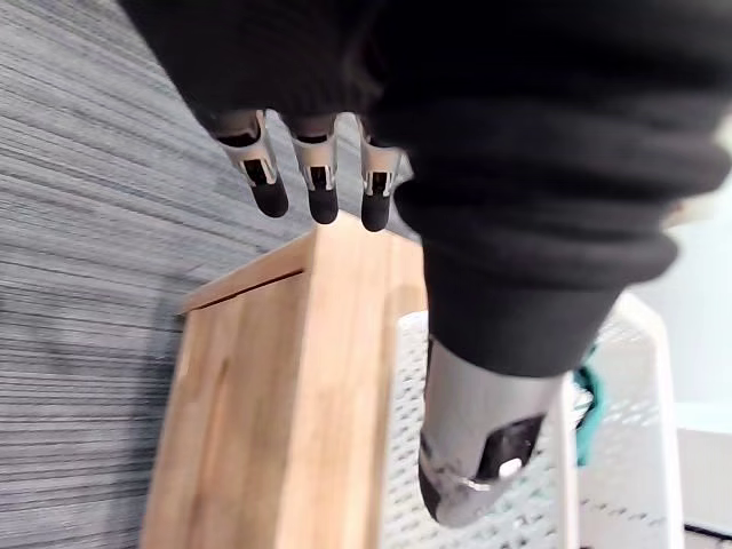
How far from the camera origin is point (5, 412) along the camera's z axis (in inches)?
15.75

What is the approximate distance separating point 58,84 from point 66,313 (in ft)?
1.045

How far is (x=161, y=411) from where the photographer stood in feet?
1.616

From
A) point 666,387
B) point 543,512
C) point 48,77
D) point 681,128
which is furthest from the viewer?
point 48,77

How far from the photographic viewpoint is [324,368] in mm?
244

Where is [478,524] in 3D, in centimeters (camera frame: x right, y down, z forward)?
(5.7, 12.8, 18.6)

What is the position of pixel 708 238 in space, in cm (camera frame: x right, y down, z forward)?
(112.1, -16.3, 113.8)

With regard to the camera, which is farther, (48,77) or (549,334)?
(48,77)

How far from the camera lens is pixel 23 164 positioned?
1.433ft

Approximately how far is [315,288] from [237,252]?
15.43 inches

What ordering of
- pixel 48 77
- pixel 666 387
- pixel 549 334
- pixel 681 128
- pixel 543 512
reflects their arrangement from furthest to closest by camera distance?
pixel 48 77 > pixel 666 387 > pixel 543 512 > pixel 549 334 > pixel 681 128

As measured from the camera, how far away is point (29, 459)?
40.7 cm

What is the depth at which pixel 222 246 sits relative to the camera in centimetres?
57.1

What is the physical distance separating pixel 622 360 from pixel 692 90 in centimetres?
36.5

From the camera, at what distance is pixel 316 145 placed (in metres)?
0.134

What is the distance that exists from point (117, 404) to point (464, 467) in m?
0.538

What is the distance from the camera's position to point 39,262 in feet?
1.426

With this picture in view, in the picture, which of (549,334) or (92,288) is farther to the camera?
(92,288)

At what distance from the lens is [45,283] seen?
1.431 feet

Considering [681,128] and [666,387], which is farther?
[666,387]

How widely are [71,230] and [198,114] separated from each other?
1.682 ft

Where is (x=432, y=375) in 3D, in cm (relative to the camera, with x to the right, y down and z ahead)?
(1.4, 2.1, 8.2)

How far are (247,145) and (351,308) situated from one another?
159 mm
